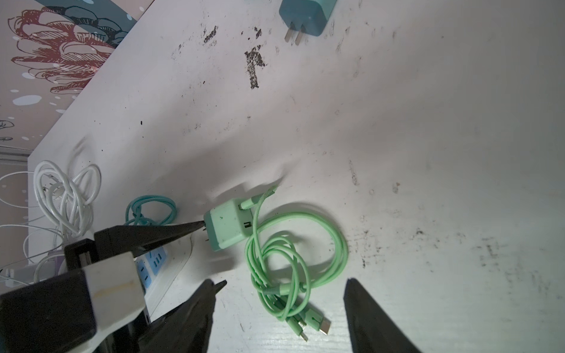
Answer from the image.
The photo places point (204, 146) at a depth of 25.9 centimetres.
The camera is separated from point (399, 341) by 6.1 centimetres.
By my estimate, point (119, 105) is 36.6 centimetres from the camera.
Of point (372, 253) and point (264, 340), the more remote from the camera is point (264, 340).
